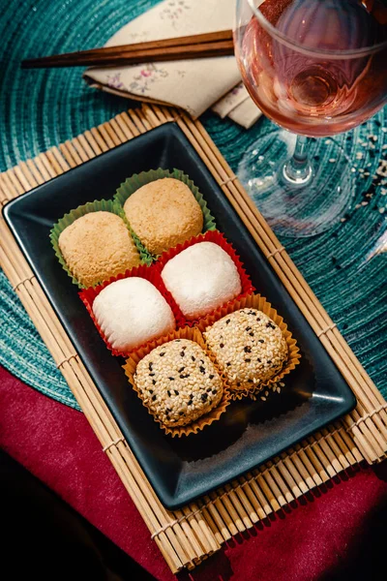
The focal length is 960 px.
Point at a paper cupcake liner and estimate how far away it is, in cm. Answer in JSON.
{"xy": [203, 418], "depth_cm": 54.3}
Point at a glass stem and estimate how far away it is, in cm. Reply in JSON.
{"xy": [298, 164], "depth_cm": 59.7}
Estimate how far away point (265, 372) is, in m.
0.538
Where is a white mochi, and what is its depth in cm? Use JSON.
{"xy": [133, 313], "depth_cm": 54.9}
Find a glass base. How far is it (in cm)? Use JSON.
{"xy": [301, 196], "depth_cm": 61.2}
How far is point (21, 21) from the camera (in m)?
0.641
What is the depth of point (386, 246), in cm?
59.7
